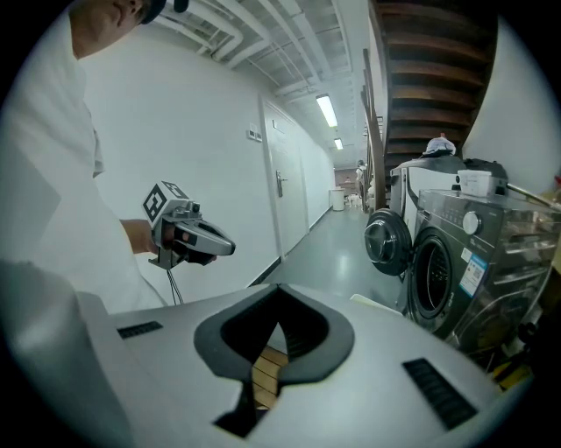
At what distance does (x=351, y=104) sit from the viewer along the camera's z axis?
2.045m

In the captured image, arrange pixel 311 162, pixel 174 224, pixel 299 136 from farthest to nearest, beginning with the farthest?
pixel 311 162
pixel 299 136
pixel 174 224

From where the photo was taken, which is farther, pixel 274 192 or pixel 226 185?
pixel 274 192

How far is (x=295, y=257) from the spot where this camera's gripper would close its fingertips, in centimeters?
174.2

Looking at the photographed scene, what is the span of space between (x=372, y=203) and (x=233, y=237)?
2.267 meters

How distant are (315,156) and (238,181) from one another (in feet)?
9.360

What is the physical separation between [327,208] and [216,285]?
4.172 metres

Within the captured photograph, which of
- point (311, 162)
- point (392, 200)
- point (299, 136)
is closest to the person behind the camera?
point (392, 200)

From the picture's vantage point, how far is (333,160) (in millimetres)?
4319

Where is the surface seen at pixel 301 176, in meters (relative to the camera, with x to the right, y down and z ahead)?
(0.367, -0.802, 2.333)

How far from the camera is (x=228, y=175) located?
0.983 m

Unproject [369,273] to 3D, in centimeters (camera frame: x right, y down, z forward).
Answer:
(93.5, 56.7, 118.9)

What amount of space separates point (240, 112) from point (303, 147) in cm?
176.9

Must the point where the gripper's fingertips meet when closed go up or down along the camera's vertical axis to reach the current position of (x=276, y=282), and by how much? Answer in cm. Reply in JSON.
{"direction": "down", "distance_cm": 60.4}

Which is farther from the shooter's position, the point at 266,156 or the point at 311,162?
the point at 311,162

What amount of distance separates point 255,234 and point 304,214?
1.400 meters

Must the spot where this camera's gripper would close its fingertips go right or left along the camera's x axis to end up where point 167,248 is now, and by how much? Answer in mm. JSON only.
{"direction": "left", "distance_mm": 192}

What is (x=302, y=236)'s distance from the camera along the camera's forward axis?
2390mm

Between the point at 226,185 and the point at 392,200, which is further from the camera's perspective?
the point at 392,200

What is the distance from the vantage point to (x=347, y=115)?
250.7 cm

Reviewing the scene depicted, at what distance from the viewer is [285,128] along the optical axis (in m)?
1.835

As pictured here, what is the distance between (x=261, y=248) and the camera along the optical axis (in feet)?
4.439

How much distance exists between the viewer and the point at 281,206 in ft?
5.665

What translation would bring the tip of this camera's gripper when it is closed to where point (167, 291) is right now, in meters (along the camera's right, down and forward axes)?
(-0.642, 0.360, 0.456)

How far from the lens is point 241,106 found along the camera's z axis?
3.413 ft

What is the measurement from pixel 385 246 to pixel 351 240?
1458mm

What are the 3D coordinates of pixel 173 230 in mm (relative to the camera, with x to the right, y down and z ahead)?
(-179, 18, 185)
